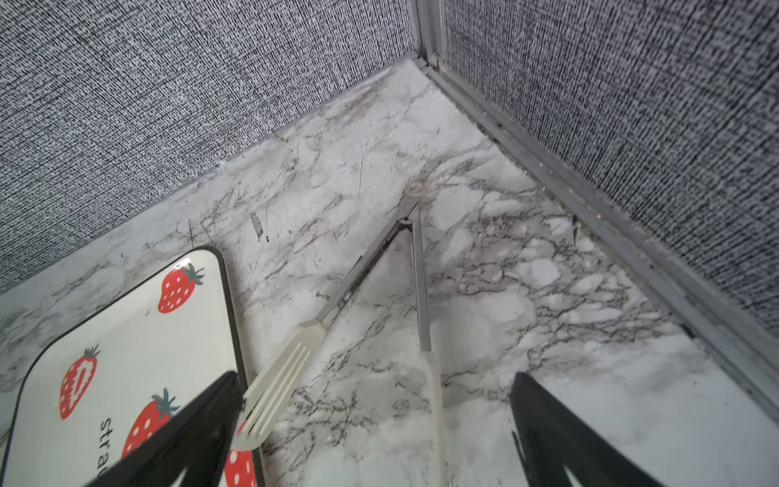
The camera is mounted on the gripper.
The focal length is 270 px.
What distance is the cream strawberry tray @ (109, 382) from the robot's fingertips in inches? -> 14.4 in
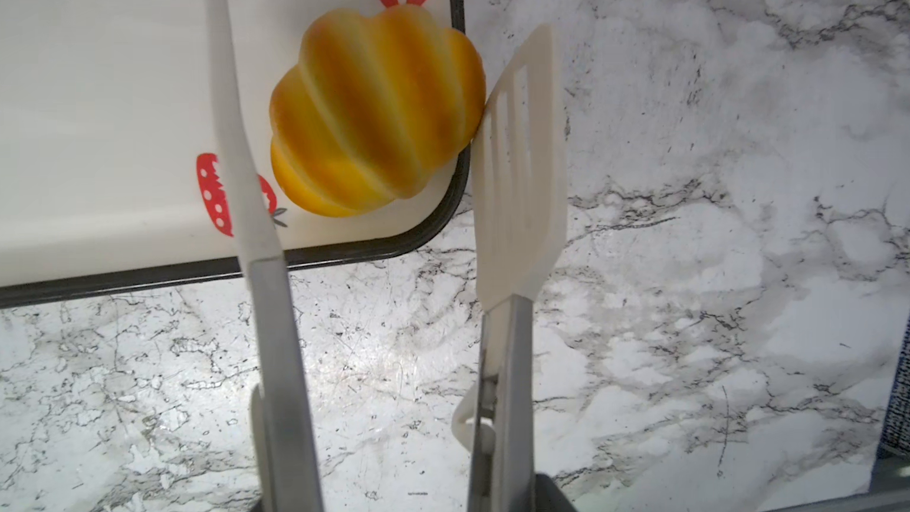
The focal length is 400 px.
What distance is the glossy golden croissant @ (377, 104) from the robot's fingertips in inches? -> 4.3 in
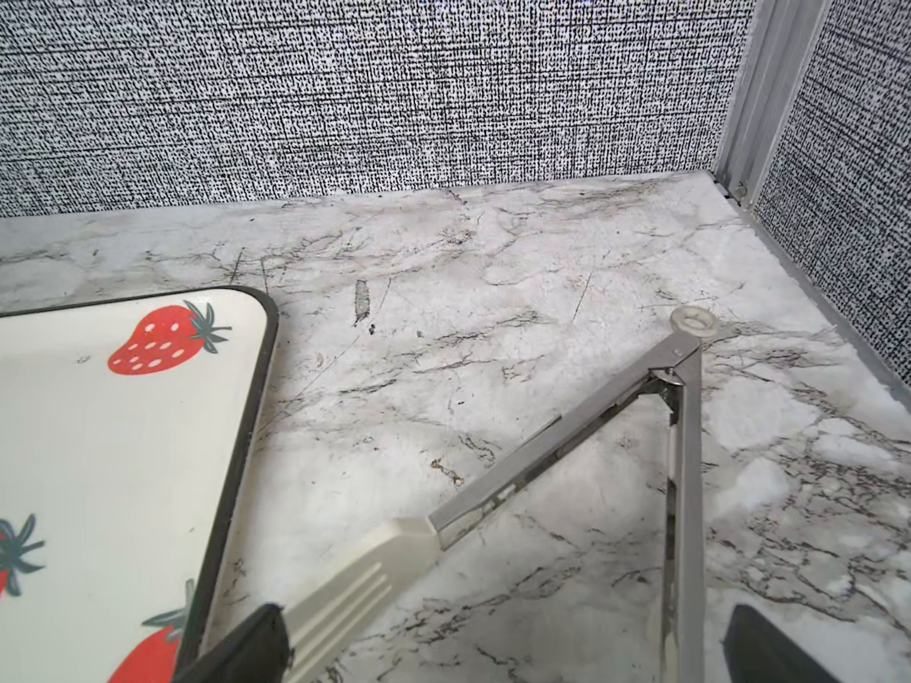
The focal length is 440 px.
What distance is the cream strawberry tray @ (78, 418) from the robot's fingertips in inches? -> 10.3 in
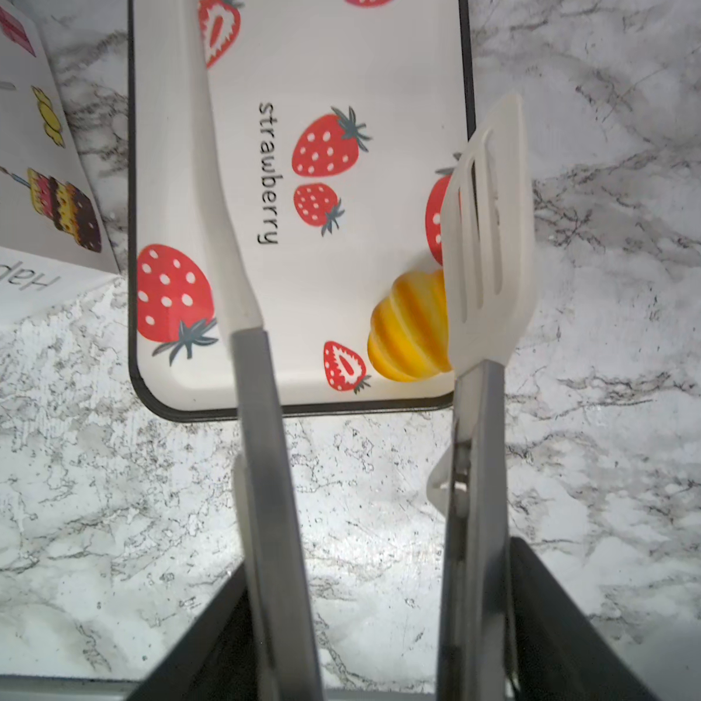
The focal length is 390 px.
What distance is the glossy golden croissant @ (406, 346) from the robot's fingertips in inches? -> 6.4 in
